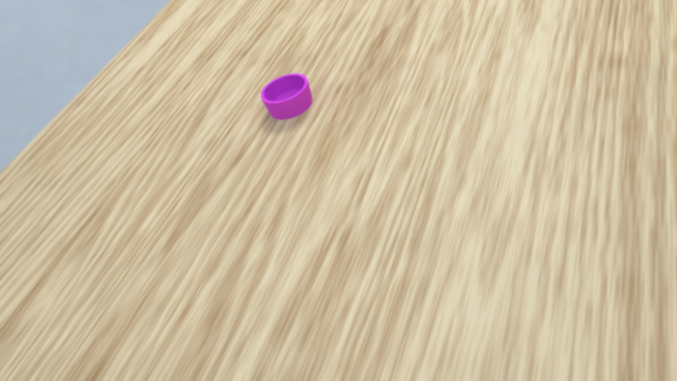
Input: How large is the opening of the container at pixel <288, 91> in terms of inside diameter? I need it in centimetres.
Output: 2.7 cm
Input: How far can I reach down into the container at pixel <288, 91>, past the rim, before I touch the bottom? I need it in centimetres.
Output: 1.1 cm
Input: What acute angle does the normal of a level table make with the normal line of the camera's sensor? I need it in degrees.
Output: 50 degrees
